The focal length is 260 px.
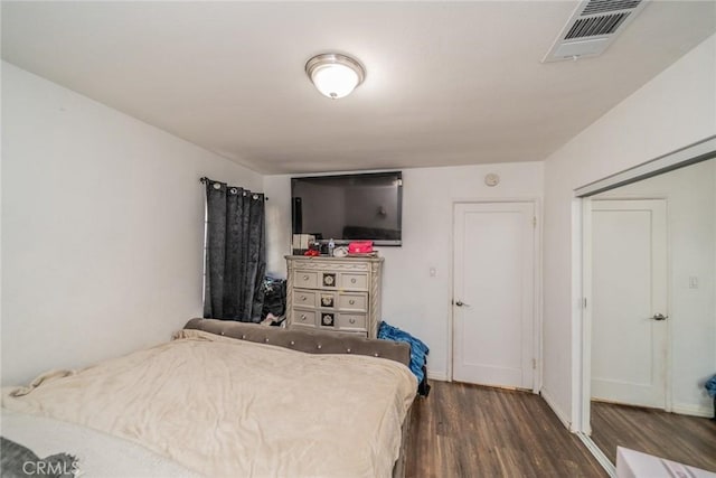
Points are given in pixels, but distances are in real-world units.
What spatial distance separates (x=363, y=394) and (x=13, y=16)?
230 cm

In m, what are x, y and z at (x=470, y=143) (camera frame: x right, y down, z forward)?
(1.03, -0.87, 2.39)

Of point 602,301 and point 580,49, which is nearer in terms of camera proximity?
point 580,49

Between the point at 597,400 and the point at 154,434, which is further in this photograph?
the point at 597,400

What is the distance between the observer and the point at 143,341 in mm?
2061

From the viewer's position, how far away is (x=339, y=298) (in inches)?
111

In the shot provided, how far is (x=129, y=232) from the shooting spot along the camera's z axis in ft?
6.39

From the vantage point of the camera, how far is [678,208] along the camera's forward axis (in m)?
2.12

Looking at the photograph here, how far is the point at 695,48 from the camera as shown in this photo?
1179 millimetres

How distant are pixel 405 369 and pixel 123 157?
2.55 m

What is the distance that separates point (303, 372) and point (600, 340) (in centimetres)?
268

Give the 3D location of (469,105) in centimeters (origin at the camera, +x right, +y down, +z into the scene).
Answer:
(72, -87, 170)

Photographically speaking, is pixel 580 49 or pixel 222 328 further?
pixel 222 328

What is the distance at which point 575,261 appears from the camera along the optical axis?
219cm

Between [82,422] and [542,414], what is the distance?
3.31 meters

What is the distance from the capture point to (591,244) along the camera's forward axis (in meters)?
2.18

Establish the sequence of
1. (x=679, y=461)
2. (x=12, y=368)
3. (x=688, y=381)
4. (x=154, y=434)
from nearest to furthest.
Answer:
(x=154, y=434)
(x=12, y=368)
(x=679, y=461)
(x=688, y=381)

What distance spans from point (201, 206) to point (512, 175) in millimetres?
3343

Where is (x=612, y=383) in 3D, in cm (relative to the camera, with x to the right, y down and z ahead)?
(232, 132, 239)

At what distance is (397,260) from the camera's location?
3.24m

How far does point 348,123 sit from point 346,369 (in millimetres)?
1775

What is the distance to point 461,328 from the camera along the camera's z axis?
10.0 ft

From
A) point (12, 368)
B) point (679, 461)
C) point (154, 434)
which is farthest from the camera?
point (679, 461)
